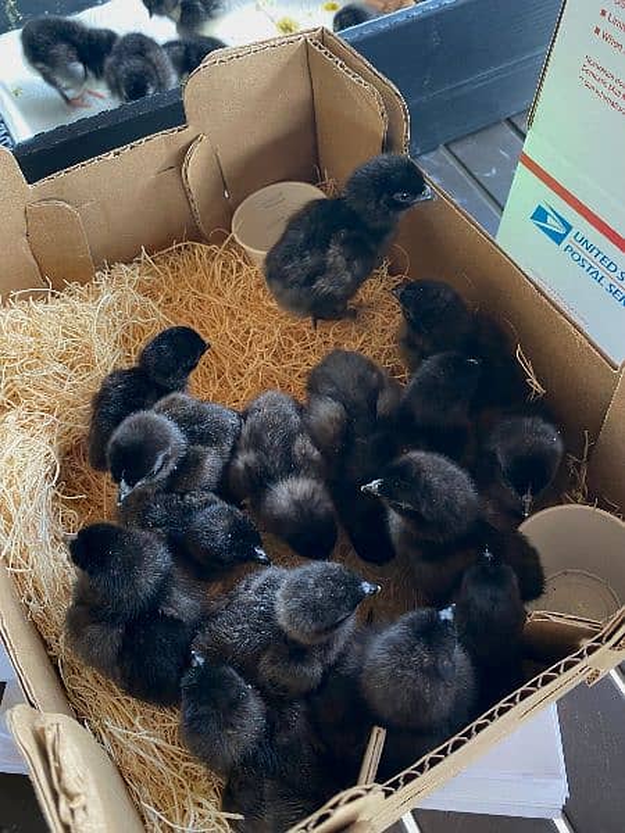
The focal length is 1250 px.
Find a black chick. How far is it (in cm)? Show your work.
Location: (353, 442)
Opposite edges: (342, 350), (372, 561)
Span in pixels = sqrt((372 - 342)^2 + (561 - 350)^2) = 213 px
Real span ≈ 11.2 cm
Distance = focal length * real span / span in pixels = 1250 * 11.2 / 213 = 65.7 cm
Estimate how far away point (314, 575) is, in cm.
57.4
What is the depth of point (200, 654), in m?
0.572
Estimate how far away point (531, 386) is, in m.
0.663
